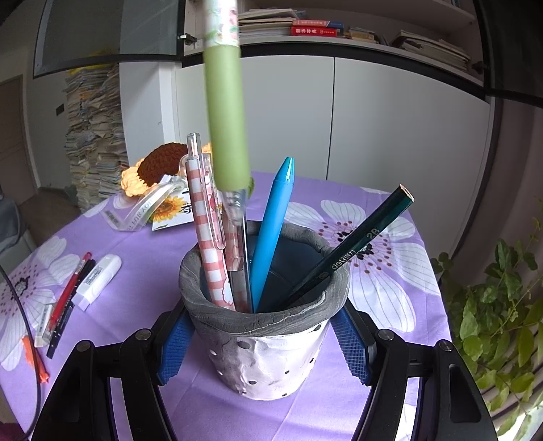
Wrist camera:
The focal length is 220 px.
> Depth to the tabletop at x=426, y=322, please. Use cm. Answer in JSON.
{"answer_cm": 15.9}
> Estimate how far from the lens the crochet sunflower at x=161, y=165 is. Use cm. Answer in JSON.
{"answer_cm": 35.0}
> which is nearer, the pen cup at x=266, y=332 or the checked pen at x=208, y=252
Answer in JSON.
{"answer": "pen cup"}
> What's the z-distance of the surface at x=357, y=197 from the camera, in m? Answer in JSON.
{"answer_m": 0.390}
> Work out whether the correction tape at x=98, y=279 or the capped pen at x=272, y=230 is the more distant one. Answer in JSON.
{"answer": "correction tape"}
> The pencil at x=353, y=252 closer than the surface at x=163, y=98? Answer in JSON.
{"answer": true}
